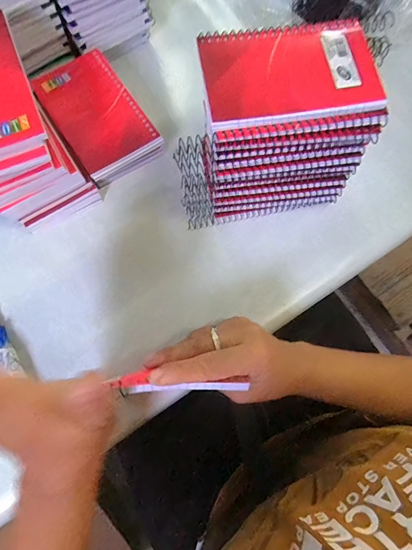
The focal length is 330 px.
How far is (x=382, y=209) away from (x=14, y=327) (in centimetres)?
39.9

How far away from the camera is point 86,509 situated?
0.218 metres

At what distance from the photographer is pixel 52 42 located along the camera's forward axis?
34.3 centimetres

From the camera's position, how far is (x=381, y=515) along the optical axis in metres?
0.209

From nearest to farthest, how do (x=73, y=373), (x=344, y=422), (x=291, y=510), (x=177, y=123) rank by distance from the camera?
(x=291, y=510)
(x=73, y=373)
(x=344, y=422)
(x=177, y=123)

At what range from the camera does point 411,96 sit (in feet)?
1.663

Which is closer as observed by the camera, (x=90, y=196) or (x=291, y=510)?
(x=291, y=510)

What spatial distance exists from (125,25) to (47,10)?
0.081 meters

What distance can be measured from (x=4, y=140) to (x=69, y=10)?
174mm

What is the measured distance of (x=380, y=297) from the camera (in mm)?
980

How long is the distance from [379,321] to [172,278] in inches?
35.51

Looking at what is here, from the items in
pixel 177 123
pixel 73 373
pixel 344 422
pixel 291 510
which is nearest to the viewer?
pixel 291 510

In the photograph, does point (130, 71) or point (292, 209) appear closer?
point (292, 209)

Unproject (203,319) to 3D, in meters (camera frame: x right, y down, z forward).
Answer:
(-0.003, 0.044, 0.325)

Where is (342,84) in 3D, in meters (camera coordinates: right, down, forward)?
(0.102, -0.143, 0.246)

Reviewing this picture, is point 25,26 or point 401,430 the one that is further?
point 25,26

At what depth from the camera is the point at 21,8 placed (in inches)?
11.86

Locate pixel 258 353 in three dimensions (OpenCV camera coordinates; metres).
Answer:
(0.041, 0.060, 0.252)

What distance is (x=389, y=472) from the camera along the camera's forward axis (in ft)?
0.759

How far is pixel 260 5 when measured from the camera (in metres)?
0.376

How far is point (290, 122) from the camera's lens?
0.245 metres

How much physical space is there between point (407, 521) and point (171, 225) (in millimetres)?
296

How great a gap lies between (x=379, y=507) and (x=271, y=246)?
0.750ft
